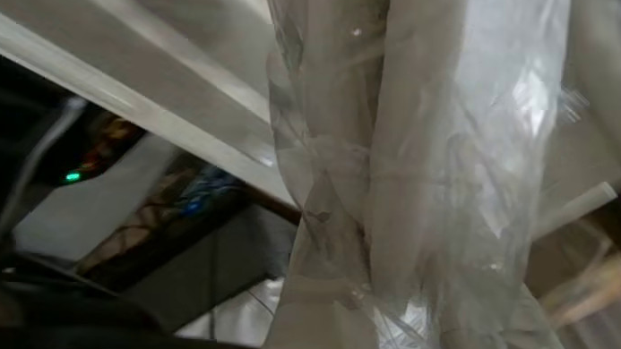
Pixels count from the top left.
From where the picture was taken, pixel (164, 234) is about 58.1 inches away.
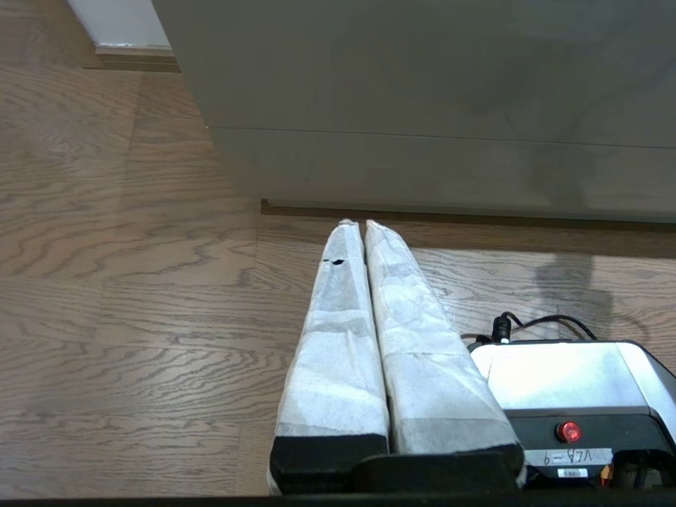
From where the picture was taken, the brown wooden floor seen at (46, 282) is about 37.1 inches away.
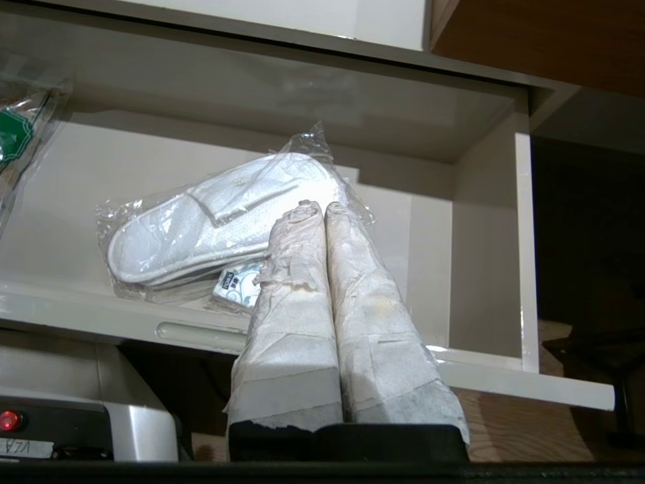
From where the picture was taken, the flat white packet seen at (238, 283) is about 18.2 inches away.
